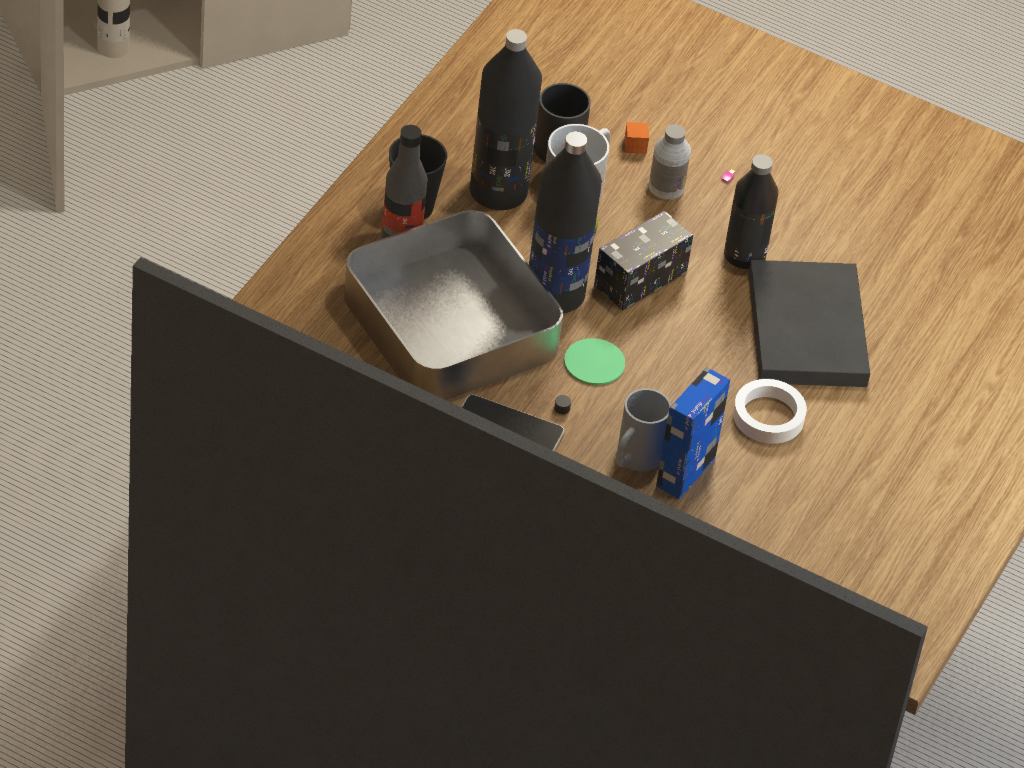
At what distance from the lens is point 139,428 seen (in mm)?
5274

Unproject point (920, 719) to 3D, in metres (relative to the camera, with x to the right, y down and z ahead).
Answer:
(0.672, 0.552, 6.140)

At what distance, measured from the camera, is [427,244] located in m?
5.47

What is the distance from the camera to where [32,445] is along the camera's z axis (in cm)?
637.4

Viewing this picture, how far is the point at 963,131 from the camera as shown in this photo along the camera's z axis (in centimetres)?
577.8

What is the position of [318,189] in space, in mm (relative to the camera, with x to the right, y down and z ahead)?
(-355, -357, 6849)

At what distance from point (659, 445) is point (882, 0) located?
91.91 inches

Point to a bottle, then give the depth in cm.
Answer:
(506, 126), 544.7 cm

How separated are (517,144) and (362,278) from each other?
0.30m

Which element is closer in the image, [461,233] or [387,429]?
[387,429]

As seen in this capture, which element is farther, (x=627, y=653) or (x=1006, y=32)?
(x=1006, y=32)

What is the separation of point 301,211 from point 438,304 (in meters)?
1.42

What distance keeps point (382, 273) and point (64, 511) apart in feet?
3.49

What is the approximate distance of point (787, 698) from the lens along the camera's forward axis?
493.8cm

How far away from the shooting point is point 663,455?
16.998ft

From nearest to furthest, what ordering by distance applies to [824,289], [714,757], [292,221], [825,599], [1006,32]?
[825,599], [714,757], [824,289], [292,221], [1006,32]

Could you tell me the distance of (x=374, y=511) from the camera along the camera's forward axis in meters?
5.12

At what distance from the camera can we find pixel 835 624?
4792 mm
